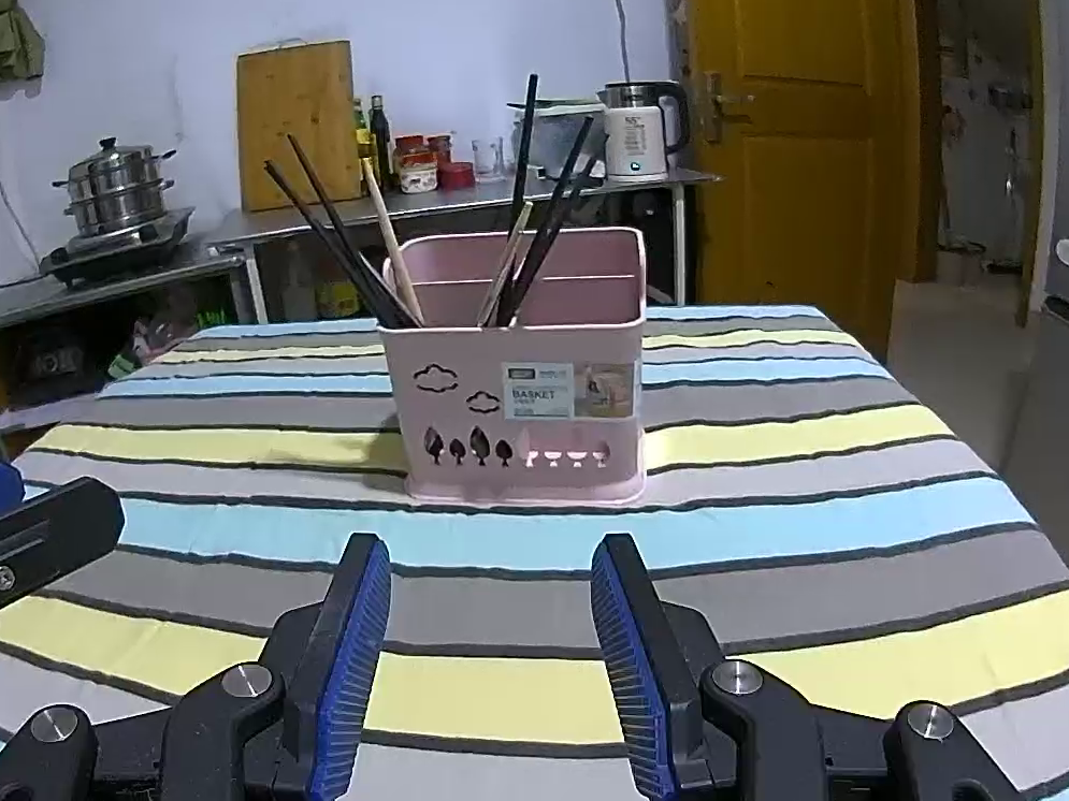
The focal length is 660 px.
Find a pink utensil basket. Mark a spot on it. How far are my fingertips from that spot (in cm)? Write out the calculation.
Where the fingertips would meet: pixel (491, 570), depth ≈ 12.9 cm
Pink utensil basket: pixel (529, 410), depth ≈ 36.4 cm
Ahead = object depth − fingertip depth = 36.4 − 12.9 = 23.5 cm
Right of the fingertips ≈ 2.3 cm
Down from the fingertips ≈ -2.4 cm
Distance = √(ahead² + right² + down²) = √(23.5² + 2.3² + (-2.4)²) = 23.7 cm
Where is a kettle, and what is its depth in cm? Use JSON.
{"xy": [636, 120], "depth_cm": 140.0}
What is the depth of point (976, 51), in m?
2.63
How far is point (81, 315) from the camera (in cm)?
137.3
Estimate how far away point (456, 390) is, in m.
0.37
